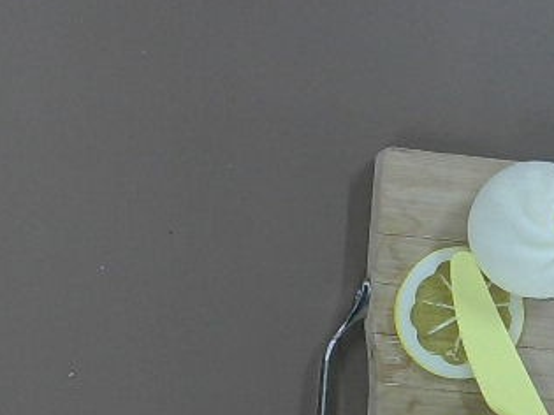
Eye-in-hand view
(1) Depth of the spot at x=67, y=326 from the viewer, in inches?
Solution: It's roughly 14.2 inches from the lens.
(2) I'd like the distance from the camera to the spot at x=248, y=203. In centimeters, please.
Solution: Roughly 37.8 centimeters from the viewpoint.
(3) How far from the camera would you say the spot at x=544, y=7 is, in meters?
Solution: About 0.410 meters.
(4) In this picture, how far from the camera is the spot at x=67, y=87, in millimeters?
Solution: 376 millimeters, roughly.
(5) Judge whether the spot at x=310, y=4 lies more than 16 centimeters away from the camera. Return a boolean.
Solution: True
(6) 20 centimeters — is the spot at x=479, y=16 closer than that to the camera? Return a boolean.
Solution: False
